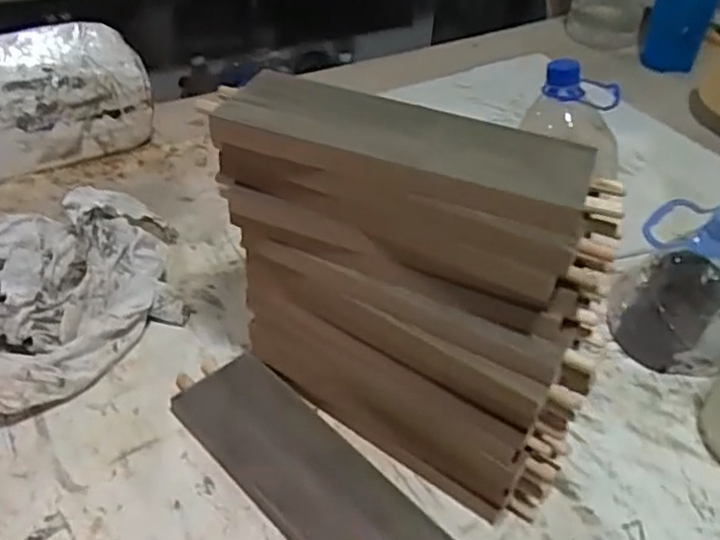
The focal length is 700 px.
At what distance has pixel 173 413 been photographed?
49.6 centimetres

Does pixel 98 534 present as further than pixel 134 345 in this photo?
No

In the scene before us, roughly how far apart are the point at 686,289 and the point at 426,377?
0.740ft

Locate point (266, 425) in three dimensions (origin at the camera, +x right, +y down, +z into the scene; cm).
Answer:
(-6.2, 10.5, 48.2)

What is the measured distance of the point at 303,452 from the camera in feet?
1.520

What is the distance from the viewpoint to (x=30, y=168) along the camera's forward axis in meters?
0.725

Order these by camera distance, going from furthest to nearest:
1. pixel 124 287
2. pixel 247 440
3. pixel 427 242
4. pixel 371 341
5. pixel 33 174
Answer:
pixel 33 174, pixel 124 287, pixel 247 440, pixel 371 341, pixel 427 242

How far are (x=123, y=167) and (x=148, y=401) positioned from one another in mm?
347

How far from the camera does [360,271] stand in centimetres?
40.4

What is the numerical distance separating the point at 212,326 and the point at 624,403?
32.3cm

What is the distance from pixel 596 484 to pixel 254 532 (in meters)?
0.222

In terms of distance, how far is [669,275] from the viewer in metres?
0.516

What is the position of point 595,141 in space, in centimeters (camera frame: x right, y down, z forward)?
(21.4, -11.6, 62.1)

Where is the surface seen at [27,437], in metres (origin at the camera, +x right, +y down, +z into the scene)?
(-0.222, 0.111, 0.484)

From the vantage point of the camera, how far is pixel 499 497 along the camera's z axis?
0.423 m

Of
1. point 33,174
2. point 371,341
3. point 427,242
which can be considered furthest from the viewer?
point 33,174

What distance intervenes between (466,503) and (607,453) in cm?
11.2

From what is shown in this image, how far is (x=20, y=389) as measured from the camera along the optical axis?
1.564ft

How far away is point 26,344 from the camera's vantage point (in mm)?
501

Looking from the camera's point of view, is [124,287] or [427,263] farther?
[124,287]

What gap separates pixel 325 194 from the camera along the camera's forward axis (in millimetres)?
382

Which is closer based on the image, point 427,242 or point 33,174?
point 427,242

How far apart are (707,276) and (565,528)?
0.199 metres
